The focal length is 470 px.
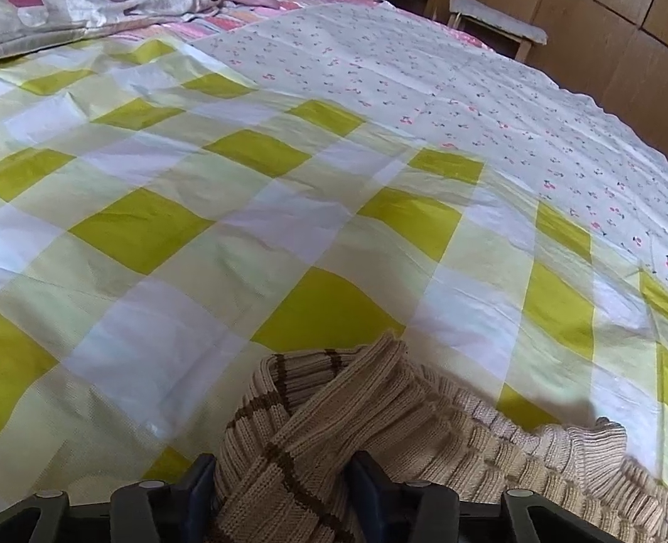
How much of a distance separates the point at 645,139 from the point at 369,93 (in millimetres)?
1862

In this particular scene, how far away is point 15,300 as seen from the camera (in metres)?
0.174

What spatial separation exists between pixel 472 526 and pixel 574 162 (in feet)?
1.795

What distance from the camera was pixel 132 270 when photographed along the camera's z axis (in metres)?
0.202

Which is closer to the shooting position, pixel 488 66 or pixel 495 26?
pixel 488 66

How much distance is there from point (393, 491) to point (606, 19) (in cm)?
216.5

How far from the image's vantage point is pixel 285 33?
615 millimetres

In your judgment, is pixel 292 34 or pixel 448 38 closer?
pixel 292 34

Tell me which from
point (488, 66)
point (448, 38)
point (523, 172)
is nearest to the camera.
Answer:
point (523, 172)

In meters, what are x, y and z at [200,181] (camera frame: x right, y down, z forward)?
(-0.078, -0.056, 0.271)

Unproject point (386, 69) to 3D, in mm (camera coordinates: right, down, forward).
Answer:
(74, -273, 588)

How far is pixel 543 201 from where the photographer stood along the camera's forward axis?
15.70 inches

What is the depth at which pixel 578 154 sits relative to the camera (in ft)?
1.842

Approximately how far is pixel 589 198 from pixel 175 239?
426 millimetres

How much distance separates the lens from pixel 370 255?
25.4 cm

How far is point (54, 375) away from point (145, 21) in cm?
55.6

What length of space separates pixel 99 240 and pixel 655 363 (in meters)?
0.350

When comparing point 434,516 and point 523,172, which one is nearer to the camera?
point 434,516

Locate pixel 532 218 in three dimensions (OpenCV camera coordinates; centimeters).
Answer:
(16.2, -4.7, 35.8)

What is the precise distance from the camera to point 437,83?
1.953 ft

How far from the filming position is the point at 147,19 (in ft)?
1.757

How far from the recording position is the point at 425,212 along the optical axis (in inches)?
11.97

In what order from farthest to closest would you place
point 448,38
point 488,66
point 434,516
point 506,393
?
point 448,38, point 488,66, point 506,393, point 434,516
